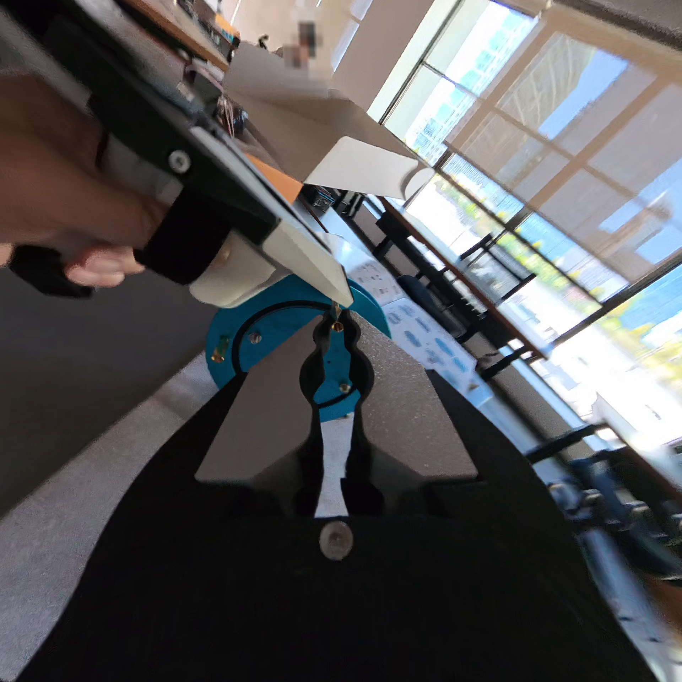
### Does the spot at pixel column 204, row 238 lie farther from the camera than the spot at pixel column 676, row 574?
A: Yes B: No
B: No

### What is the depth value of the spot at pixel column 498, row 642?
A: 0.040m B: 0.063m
A: 0.040m

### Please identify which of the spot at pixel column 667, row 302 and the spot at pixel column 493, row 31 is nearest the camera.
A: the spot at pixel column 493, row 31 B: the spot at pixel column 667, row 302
B: the spot at pixel column 667, row 302

